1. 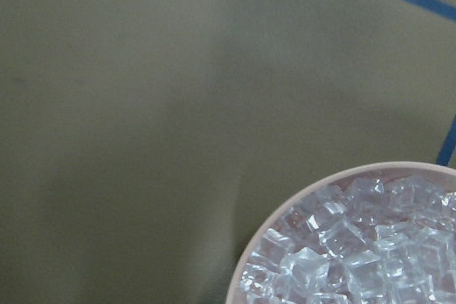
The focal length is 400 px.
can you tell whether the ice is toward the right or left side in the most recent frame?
Right.

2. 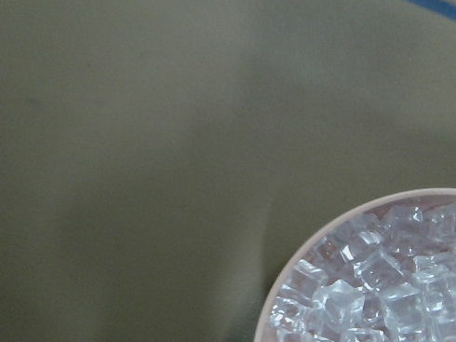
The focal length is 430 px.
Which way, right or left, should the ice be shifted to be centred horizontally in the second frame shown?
Left.

